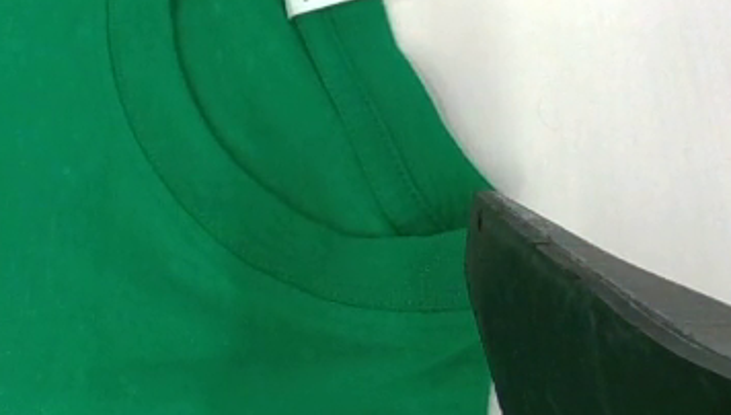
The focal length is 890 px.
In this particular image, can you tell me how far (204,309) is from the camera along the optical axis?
243mm

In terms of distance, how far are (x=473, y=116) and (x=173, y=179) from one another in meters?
0.086

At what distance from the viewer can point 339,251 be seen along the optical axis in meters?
0.246

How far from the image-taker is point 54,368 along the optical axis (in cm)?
23.9

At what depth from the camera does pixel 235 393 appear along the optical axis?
0.239m

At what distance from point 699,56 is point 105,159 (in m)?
0.167

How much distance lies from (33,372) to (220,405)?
0.173 feet

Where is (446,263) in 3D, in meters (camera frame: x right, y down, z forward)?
(0.020, 0.014, 0.246)

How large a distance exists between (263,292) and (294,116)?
0.050m

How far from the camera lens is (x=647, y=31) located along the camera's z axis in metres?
0.259

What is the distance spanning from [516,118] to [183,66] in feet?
0.312

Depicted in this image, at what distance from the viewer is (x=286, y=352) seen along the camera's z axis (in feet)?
0.791

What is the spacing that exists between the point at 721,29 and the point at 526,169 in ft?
0.219

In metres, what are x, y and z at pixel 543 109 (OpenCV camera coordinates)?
(0.048, -0.027, 0.255)

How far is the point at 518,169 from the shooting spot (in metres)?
0.252

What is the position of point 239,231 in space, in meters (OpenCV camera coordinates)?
(-0.035, 0.007, 0.246)

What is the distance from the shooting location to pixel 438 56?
256 mm

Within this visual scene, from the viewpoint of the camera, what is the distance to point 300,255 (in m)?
0.245
